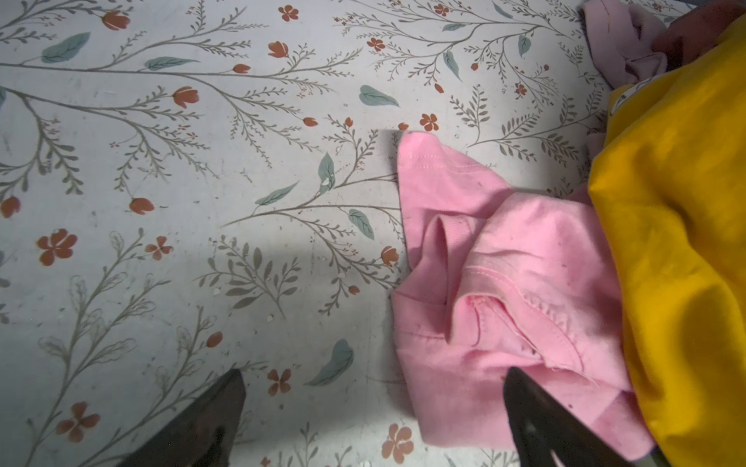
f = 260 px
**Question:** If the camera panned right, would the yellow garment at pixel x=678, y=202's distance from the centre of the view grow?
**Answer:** No.

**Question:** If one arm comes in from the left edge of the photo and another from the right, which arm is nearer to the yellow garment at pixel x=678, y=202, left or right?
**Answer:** Right.

